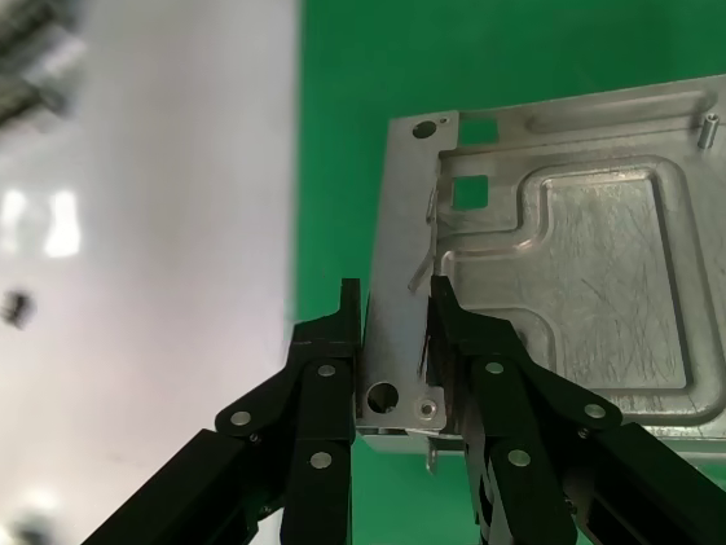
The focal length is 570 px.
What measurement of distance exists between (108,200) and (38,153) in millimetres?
93

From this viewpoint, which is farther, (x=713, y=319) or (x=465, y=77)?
(x=465, y=77)

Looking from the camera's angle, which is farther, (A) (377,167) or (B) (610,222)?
(A) (377,167)

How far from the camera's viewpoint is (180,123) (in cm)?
36.9

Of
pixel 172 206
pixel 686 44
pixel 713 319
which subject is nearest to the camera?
pixel 713 319

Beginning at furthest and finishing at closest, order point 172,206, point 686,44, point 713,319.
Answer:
1. point 172,206
2. point 686,44
3. point 713,319

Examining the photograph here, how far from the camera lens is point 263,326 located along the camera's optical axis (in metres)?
0.307

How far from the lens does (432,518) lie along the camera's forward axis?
256 mm

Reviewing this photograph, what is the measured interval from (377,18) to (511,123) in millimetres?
156

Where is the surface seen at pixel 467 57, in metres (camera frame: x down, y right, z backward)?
(-0.112, 0.055, -0.296)

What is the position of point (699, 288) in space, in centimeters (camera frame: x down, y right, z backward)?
(0.5, 10.3, -17.3)

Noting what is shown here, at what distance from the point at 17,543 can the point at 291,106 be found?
317 mm

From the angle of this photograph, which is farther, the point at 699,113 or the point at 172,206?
the point at 172,206

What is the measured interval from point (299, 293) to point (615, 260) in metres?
0.167

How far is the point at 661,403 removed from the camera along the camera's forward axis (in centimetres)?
16.3

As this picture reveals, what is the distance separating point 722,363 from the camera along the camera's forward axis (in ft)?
0.534

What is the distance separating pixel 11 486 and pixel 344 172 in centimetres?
29.2

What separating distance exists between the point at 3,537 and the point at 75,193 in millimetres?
229

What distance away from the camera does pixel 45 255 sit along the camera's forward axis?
39.1 centimetres

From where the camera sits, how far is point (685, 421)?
0.525ft

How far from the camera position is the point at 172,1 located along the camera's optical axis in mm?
401

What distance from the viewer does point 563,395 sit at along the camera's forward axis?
11.4 cm

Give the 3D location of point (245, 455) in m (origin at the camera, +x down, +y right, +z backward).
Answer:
(0.034, -0.022, -0.102)
